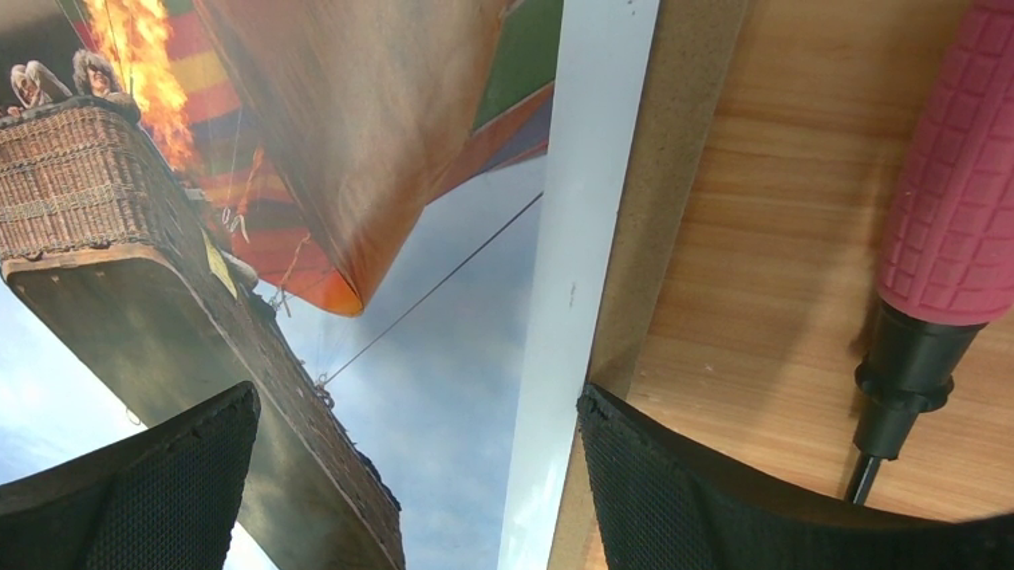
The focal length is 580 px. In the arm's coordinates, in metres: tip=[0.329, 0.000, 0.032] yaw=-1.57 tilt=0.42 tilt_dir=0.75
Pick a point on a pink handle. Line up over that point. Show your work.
Pink handle: at (949, 228)
Going straight down, the gripper lands at: (435, 361)
Error right in the picture ≈ 0.095 m
Error up in the picture ≈ 0.058 m
Picture right, in the arm's axes = (cos(yaw), sin(yaw)) = (cos(-1.57), sin(-1.57)) = (0.001, -1.000)
Picture up, in the arm's axes = (-sin(yaw), cos(yaw)) = (1.000, 0.001)
Move = error right · picture right + error up · picture up = 0.095 · (0.001, -1.000) + 0.058 · (1.000, 0.001) = (0.058, -0.095) m
New position = tip + move = (0.329, 0.000) + (0.058, -0.095) = (0.387, -0.095) m
Distance to move = √(0.058² + (-0.095)²) = 0.111 m
Lined up before the move (within 0.02 m)? 0.111 ≥ 0.02, so no
